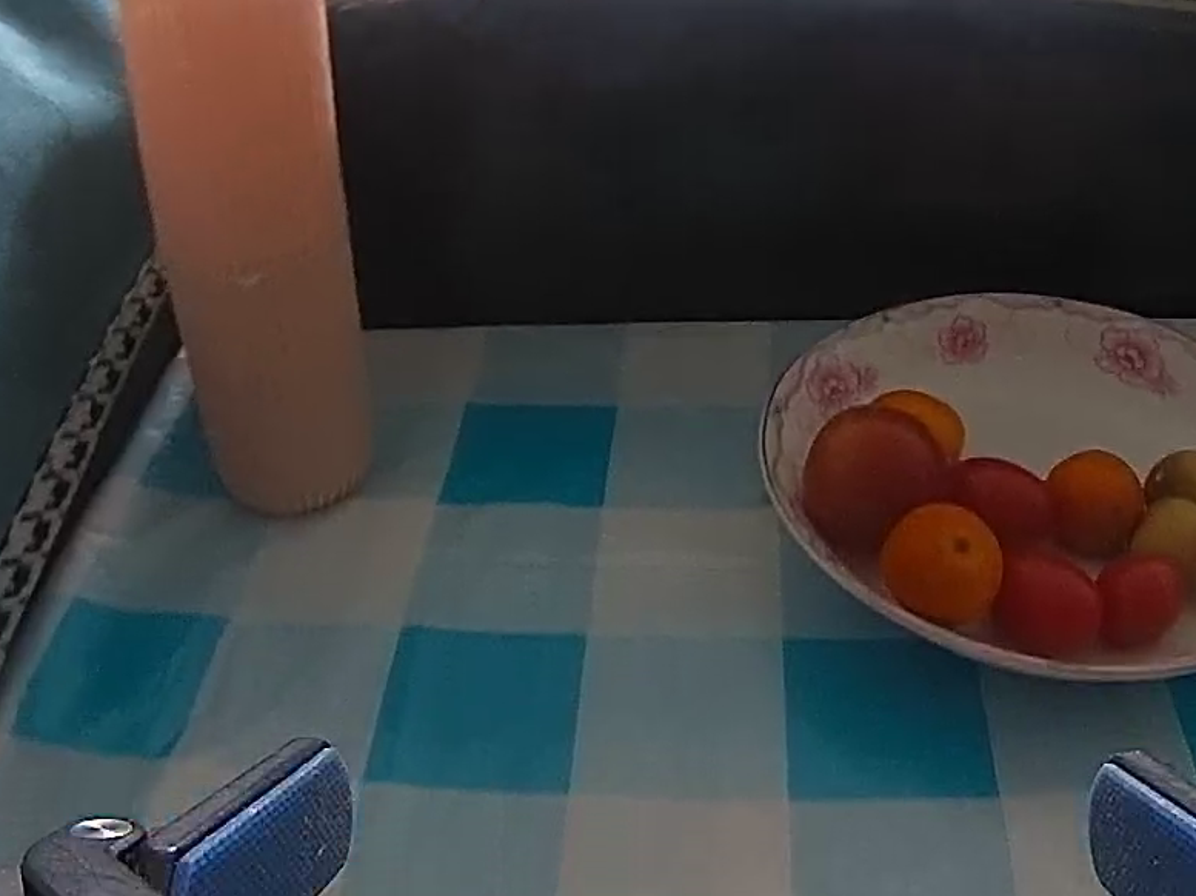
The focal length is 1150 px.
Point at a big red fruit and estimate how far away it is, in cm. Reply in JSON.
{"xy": [871, 468], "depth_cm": 31.5}
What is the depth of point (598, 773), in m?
0.294
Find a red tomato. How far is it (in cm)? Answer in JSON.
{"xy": [1042, 615], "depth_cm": 29.9}
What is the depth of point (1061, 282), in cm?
44.5
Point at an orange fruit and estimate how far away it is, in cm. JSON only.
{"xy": [941, 559], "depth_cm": 29.5}
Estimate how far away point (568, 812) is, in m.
0.284
